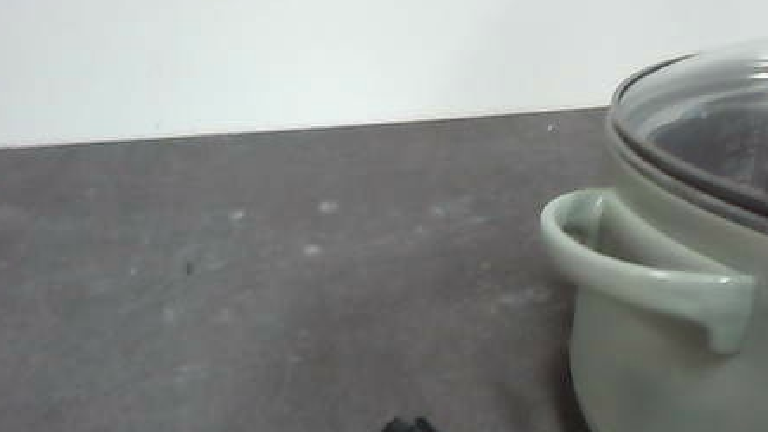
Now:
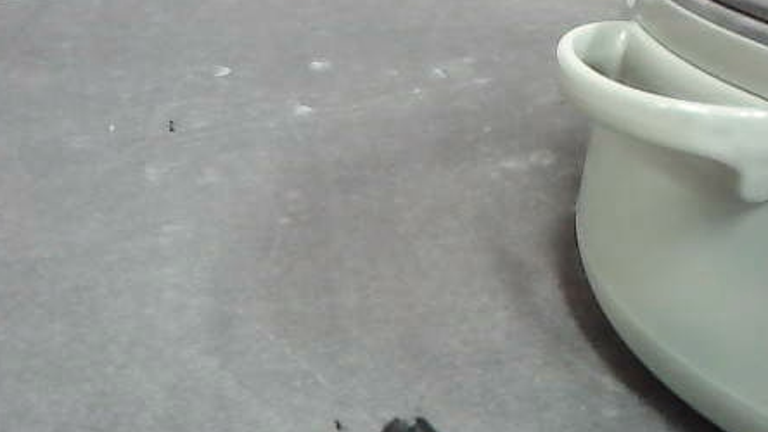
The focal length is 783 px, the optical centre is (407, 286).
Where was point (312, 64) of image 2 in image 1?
[320, 206]
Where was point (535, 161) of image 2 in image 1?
[531, 296]
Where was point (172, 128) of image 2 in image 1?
[189, 271]
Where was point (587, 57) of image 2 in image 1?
[567, 223]
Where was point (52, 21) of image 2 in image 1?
[79, 169]
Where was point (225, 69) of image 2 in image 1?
[240, 213]
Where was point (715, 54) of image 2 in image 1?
[680, 222]
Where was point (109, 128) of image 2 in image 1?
[131, 271]
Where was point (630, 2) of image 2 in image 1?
[606, 170]
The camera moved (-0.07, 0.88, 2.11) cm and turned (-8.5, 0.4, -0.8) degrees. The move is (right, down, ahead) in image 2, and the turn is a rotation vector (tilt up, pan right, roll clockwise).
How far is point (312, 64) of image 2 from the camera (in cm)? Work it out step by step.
Same point in image 1: (320, 206)
Lens distortion: small
With the camera's turn undone = (320, 206) rotated by (8.5, -0.4, 0.8) degrees = (314, 85)
Parallax in y = 85 - 64 = 21 px
Pixels from centre = 85 - 286 = -201 px
Depth = (focal length * move down - pixels from centre * move ahead) / parallax = (783 * 0.88 - (-201) * 2.11) / 21 = (689.04 - (-424.11)) / 21 = 1113.15 / 21 = 53.0 cm
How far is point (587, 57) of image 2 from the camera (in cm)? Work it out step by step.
Same point in image 1: (567, 223)
Lens distortion: small
With the camera's turn undone = (567, 223) rotated by (8.5, -0.4, 0.8) degrees = (567, 106)
Parallax in y = 106 - 57 = 49 px
Pixels from centre = 106 - 286 = -180 px
Depth = (focal length * move down - pixels from centre * move ahead) / parallax = (783 * 0.88 - (-180) * 2.11) / 49 = (689.04 - (-379.8)) / 49 = 1068.84 / 49 = 21.8 cm
